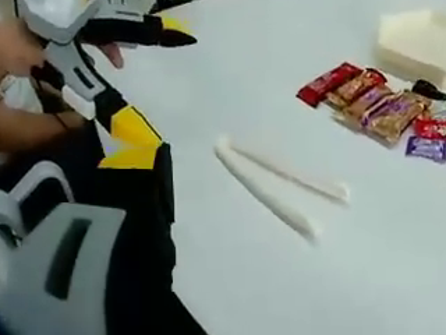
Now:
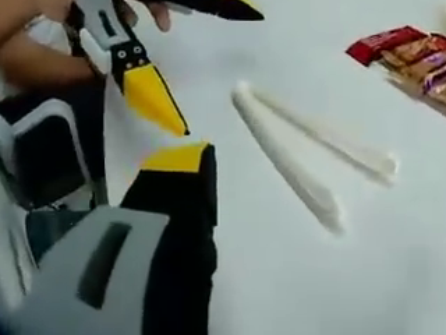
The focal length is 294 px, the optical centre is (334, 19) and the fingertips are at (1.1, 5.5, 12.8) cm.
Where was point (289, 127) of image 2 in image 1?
[263, 170]
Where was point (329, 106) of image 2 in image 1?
[290, 147]
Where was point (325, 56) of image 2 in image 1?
[279, 99]
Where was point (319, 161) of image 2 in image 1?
[292, 193]
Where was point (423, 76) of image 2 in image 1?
[361, 113]
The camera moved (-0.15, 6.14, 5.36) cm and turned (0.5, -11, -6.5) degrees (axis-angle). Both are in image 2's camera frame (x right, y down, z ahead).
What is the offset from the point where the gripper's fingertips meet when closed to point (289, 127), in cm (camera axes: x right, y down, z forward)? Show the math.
Same point in image 1: (263, 170)
Lens distortion: too large to triangulate
Depth ≈ 19.7 cm
Right of the camera ≈ -3.2 cm
Down from the camera ≈ 7.6 cm
From the fingertips = (right, down, depth) − fingertips = (-3.2, 7.6, 19.7) − (1.1, 5.5, 12.8) = (-4.3, 2.1, 6.9) cm
Between the fingers? no
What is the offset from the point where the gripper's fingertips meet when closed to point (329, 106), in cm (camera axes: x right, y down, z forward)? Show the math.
Same point in image 1: (290, 147)
Lens distortion: too large to triangulate
Depth ≈ 22.2 cm
Right of the camera ≈ -0.4 cm
Down from the camera ≈ 6.8 cm
From the fingertips = (right, down, depth) − fingertips = (-0.4, 6.8, 22.2) − (1.1, 5.5, 12.8) = (-1.5, 1.3, 9.4) cm
Between the fingers? no
